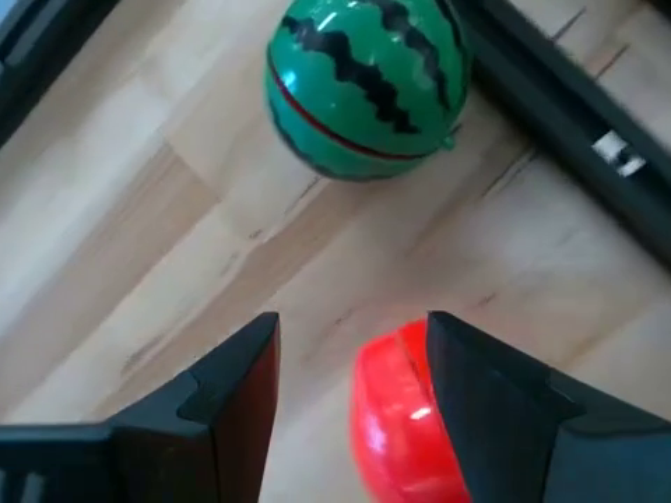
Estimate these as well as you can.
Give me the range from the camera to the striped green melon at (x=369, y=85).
115 mm

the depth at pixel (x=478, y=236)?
167 mm

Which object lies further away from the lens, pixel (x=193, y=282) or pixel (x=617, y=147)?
pixel (x=193, y=282)

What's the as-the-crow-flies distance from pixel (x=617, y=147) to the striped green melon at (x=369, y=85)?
82 mm

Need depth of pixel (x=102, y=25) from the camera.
196 mm

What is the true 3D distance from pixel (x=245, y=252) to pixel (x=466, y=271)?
87 mm

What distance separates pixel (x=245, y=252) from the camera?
186 mm

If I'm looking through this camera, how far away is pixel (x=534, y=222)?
163 mm

